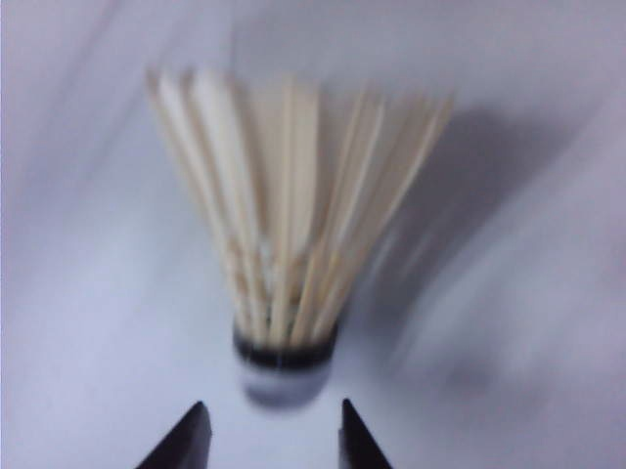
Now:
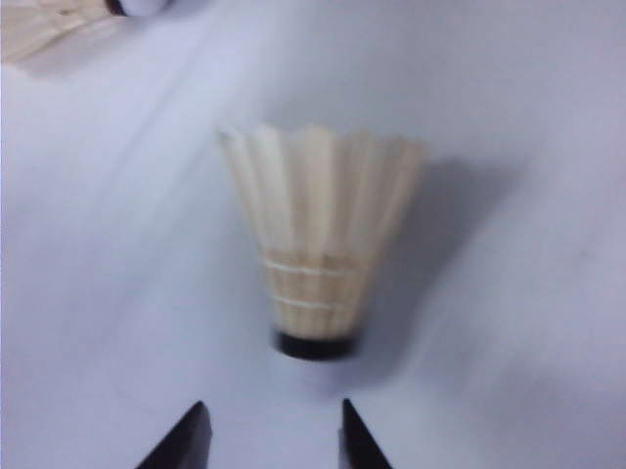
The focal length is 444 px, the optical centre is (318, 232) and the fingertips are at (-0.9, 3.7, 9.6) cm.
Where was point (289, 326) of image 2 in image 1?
[254, 334]
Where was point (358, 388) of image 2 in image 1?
[334, 392]
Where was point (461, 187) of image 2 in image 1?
[486, 148]
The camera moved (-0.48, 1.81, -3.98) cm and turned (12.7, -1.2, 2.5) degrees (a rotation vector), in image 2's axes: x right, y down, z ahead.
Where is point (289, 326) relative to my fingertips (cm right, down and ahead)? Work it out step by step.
Match in image 1: (254, 334)
Lens distortion: small
Without the rotation = (254, 334) rotated by (-12.7, 1.2, -2.5) degrees = (266, 447)
Parallax in y = 447 − 326 = 121 px
Pixels from centre = 447 − 232 = 215 px
Depth = (focal length × move down − pixels from centre × move ahead) ÷ parallax = (444 × 1.81 − 215 × (-3.98)) ÷ 121 = (803.64 − (-855.7)) ÷ 121 = 1659.34 ÷ 121 = 13.7 cm
Right of the camera = (x − centre x) × depth ÷ focal length = (289 − 318) × 13.7 ÷ 444 = -0.9 cm
Down from the camera = (y − centre y) × depth ÷ focal length = (326 − 232) × 13.7 ÷ 444 = 2.9 cm
From the fingertips = (right, down, depth) − fingertips = (-0.9, 2.9, 13.7) − (-0.9, 3.7, 9.6) = (0.0, -0.8, 4.1) cm
If I closed now, would that point be between the fingertips? no
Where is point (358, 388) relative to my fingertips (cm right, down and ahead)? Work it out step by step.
Match in image 1: (334, 392)
Lens distortion: small
Without the rotation = (334, 392) rotated by (-12.7, 1.2, -2.5) degrees = (356, 514)
Parallax in y = 514 − 388 = 126 px
Pixels from centre = 514 − 232 = 282 px
Depth = (focal length × move down − pixels from centre × move ahead) ÷ parallax = (444 × 1.81 − 282 × (-3.98)) ÷ 126 = (803.64 − (-1122.36)) ÷ 126 = 1926 ÷ 126 = 15.3 cm
Right of the camera = (x − centre x) × depth ÷ focal length = (358 − 318) × 15.3 ÷ 444 = 1.4 cm
Down from the camera = (y − centre y) × depth ÷ focal length = (388 − 232) × 15.3 ÷ 444 = 5.4 cm
From the fingertips = (right, down, depth) − fingertips = (1.4, 5.4, 15.3) − (-0.9, 3.7, 9.6) = (2.3, 1.7, 5.7) cm
If I closed now, would that point be between the fingertips? no
